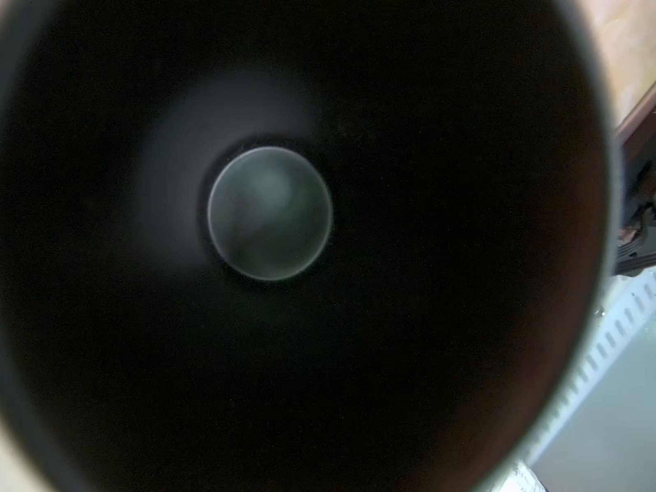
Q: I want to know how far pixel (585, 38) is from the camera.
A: 5.4 cm
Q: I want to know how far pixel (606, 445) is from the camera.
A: 24.3 cm
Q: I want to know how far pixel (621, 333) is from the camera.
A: 22.6 cm
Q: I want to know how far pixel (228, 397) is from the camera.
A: 7.1 cm
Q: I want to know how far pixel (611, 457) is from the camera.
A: 24.7 cm
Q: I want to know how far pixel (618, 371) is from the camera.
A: 23.2 cm
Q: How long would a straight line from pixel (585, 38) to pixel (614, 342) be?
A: 25.5 cm
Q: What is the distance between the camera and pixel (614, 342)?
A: 22.6 cm
